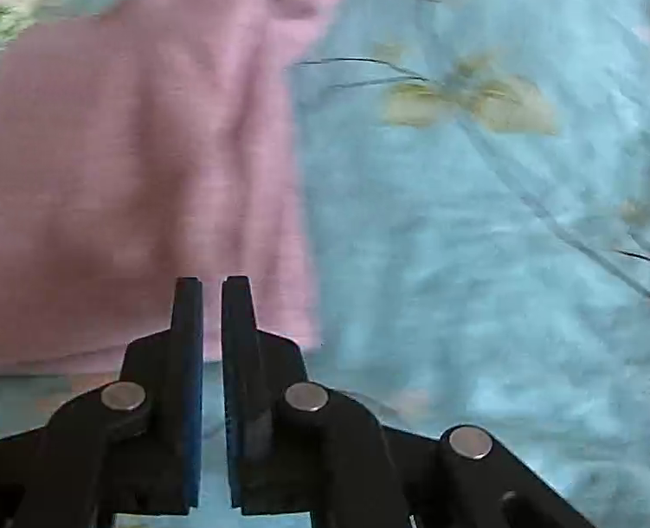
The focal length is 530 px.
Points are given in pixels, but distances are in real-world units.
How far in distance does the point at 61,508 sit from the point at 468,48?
0.27 metres

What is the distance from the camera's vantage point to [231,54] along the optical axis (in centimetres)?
22.2

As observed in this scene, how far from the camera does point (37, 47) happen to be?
27.5 cm

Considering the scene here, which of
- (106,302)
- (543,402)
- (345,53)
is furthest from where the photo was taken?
(345,53)

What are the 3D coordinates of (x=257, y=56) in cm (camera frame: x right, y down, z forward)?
(-2.9, -9.4, 22.9)

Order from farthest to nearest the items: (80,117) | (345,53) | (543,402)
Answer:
(345,53)
(80,117)
(543,402)

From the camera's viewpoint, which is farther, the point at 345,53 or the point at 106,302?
the point at 345,53

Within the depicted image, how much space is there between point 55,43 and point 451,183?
23.8 cm

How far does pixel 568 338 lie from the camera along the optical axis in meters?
0.17

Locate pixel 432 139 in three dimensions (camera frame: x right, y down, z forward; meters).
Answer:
(0.049, -0.054, 0.232)

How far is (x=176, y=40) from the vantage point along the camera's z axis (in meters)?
0.23

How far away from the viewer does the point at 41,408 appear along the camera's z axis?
0.663 ft

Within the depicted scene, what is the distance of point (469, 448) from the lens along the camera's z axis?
76mm

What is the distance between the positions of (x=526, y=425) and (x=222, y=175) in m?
0.14

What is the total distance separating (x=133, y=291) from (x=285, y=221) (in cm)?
6.2

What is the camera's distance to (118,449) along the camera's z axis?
75mm

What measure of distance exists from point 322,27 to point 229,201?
160 millimetres

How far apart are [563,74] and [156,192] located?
0.644 feet

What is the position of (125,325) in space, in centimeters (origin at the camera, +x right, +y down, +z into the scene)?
(-7.1, 2.4, 18.5)

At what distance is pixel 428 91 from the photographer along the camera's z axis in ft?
0.81

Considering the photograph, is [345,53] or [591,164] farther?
[345,53]

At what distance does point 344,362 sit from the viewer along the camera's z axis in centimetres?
18.9

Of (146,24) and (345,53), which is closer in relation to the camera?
(146,24)
